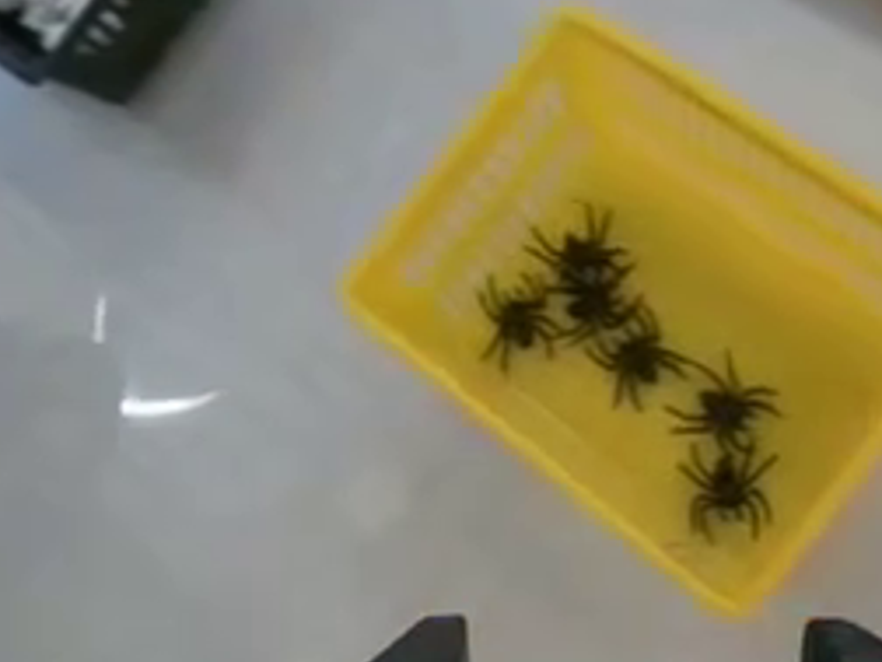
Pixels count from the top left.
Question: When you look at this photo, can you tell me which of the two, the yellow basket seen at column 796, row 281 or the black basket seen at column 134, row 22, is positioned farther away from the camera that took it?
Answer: black basket

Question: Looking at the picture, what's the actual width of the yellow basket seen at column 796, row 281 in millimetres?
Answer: 161

